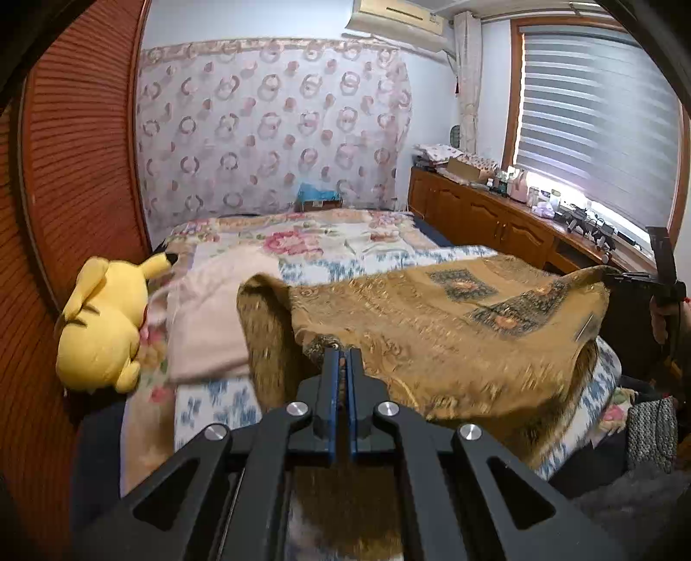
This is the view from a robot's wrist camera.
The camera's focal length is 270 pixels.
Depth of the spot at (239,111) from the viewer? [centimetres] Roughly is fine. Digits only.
155
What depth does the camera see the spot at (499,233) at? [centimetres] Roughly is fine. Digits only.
147
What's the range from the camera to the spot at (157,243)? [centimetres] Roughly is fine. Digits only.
183
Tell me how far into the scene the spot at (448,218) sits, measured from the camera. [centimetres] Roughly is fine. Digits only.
193
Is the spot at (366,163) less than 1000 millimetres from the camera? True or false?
False.
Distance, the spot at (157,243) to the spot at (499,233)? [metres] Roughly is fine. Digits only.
2.59
